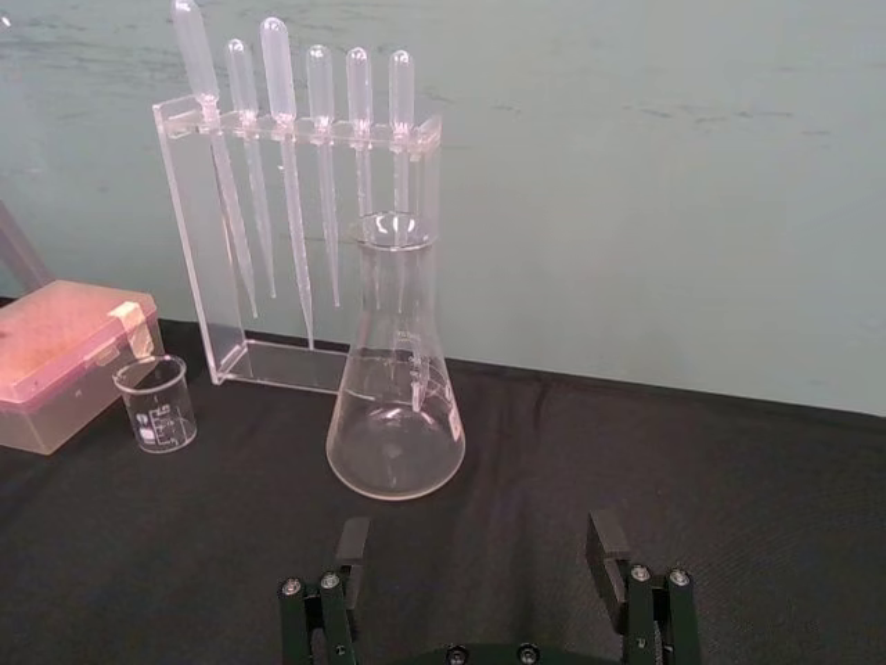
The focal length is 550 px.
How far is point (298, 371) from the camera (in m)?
0.405
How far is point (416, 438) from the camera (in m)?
0.319
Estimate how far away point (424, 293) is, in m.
0.280
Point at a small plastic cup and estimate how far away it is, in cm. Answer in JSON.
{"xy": [152, 384], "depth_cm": 34.0}
